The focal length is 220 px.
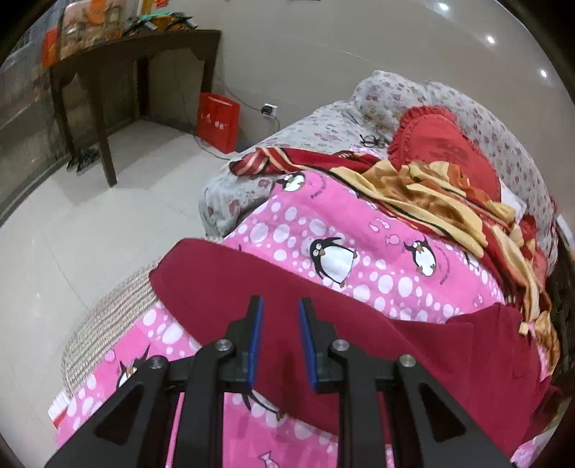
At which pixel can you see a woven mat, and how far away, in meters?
(107, 317), 0.172 meters

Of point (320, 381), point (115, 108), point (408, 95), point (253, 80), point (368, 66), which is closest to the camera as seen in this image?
point (320, 381)

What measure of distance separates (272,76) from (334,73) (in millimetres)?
354

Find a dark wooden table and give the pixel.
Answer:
(107, 62)

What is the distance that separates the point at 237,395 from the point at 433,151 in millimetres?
703

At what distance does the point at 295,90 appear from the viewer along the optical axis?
3.205 ft

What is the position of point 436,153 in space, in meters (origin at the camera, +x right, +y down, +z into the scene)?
(0.452, -0.264, 0.470)

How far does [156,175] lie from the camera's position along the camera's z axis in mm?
1032

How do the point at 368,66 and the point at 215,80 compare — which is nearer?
the point at 368,66

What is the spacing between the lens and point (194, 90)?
116.0 cm

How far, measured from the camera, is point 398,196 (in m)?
0.287

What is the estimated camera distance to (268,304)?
0.593ft

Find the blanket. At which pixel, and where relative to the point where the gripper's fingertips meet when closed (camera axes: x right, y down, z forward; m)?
(359, 252), offset (0.089, -0.028, 0.100)

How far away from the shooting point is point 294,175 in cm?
26.7

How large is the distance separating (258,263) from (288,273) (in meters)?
0.031

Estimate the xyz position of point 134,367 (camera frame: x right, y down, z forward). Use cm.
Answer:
(-11.9, 10.0, 13.4)

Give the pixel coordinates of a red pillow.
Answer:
(442, 143)

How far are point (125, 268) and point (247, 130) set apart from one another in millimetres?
1088

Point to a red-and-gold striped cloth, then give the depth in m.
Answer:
(431, 194), 0.294 m

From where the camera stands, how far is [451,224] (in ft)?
0.799

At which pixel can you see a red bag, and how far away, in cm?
[219, 122], 113.7 cm

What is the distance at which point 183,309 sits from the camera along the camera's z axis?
0.572 ft

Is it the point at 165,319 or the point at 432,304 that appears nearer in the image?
the point at 165,319
